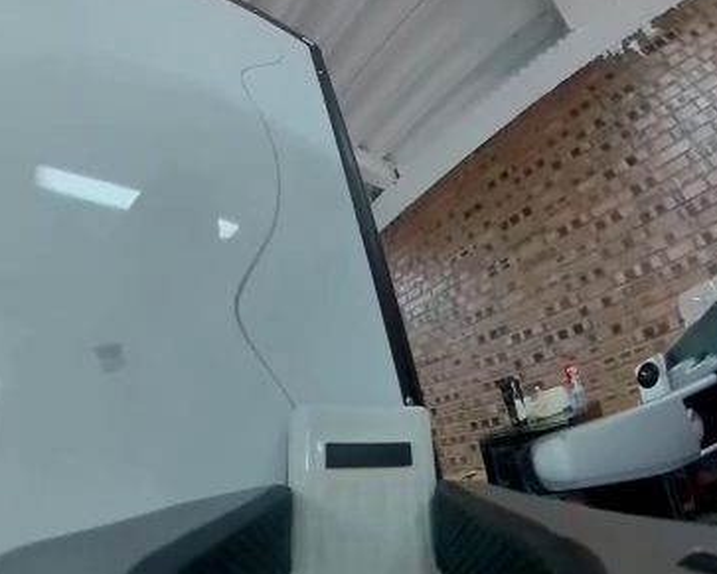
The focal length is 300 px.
Does the camera see point (x=326, y=458) at a greater distance than point (x=508, y=229)? (Y/N) -> N.
i need the depth for point (x=307, y=541)
Tell me briefly. -> The image puts point (x=307, y=541) at a depth of 0.08 meters.
what's the real distance point (x=508, y=229) to point (x=267, y=62)
Tell me briefly. -> Point (x=508, y=229) and point (x=267, y=62) sit about 1.56 meters from each other.
Tell me the distance from the viewpoint to point (x=449, y=141). Tell me briefly. -> The distance between the lens and point (x=449, y=141) is 1.96 meters.
How far do you reckon point (x=326, y=458) is from point (x=307, y=541)? Use a full sentence. -> The segment joining point (x=326, y=458) and point (x=307, y=541) has a length of 0.03 meters.
